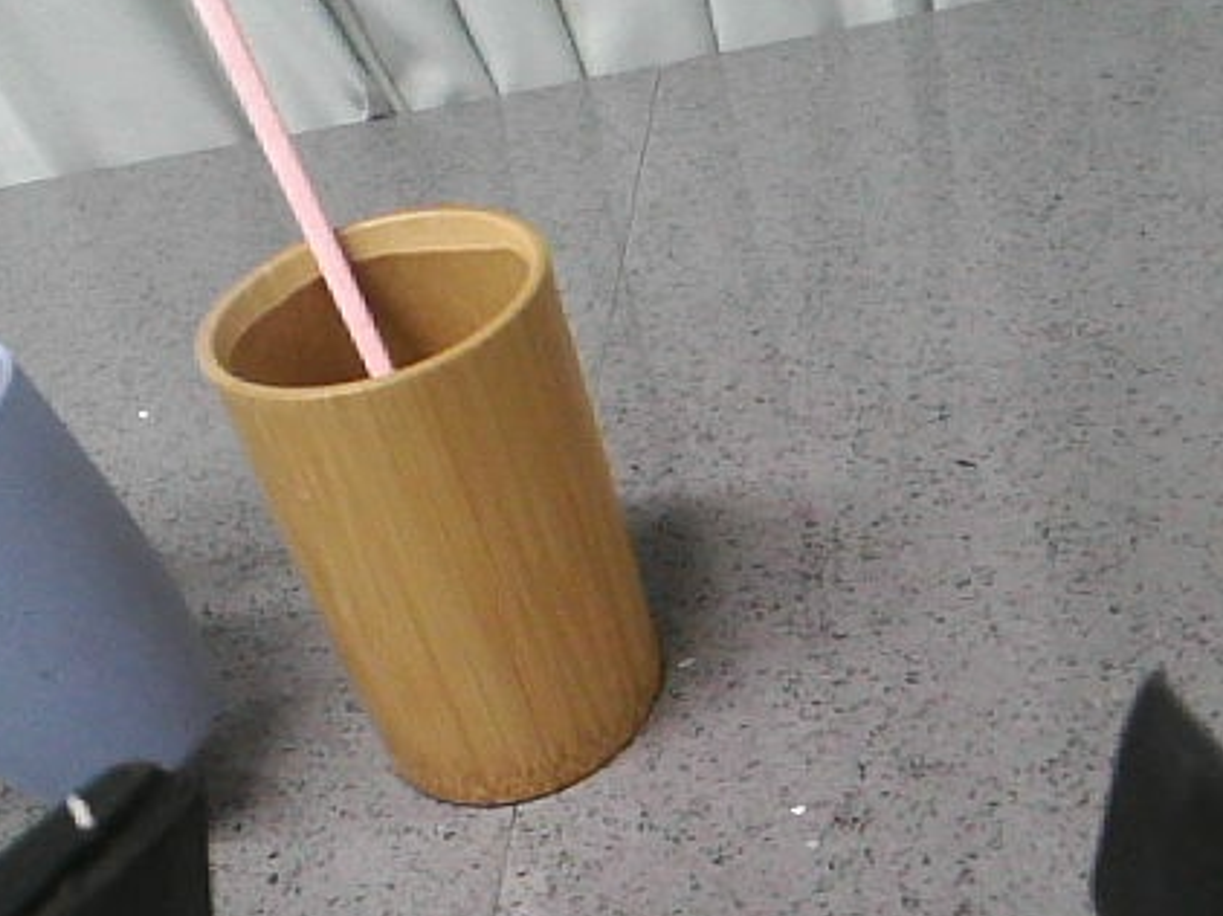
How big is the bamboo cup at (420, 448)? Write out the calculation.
True size ~ 14.9 cm
Opposite edges: (348, 230), (536, 794)
Size in the image = sqrt((536 - 348)**2 + (794 - 230)**2) = 595 px
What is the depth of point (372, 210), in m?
0.683
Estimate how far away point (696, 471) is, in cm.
46.1
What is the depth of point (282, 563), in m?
0.474
